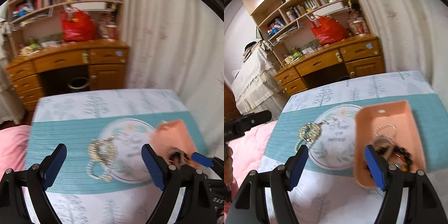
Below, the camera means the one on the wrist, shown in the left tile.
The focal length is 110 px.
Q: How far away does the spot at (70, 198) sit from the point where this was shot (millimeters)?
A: 179 mm.
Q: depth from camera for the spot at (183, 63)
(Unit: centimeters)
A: 40.2 cm.
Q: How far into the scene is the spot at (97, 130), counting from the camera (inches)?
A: 12.4 in.
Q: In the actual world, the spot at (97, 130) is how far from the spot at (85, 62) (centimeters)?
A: 71.2 cm.
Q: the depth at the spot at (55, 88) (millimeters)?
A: 1198 mm.
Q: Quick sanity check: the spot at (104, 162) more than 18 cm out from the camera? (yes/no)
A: Yes.
